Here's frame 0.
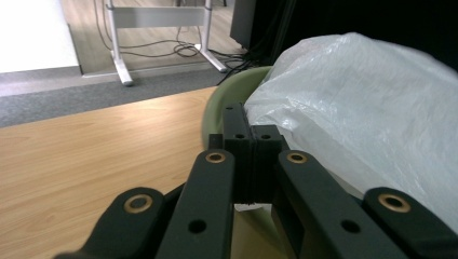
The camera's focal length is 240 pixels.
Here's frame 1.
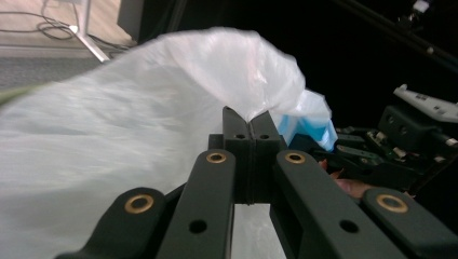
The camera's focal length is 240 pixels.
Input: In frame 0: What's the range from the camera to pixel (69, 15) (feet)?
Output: About 7.4 ft.
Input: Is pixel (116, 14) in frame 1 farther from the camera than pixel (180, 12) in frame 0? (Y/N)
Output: Y.
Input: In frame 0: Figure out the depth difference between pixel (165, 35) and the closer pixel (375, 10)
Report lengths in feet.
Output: About 3.8 ft.
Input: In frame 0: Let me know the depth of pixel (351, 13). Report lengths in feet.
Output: About 4.0 ft.
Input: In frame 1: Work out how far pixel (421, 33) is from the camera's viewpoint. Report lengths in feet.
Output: About 2.9 ft.
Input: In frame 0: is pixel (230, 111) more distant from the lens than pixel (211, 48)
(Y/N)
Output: N.
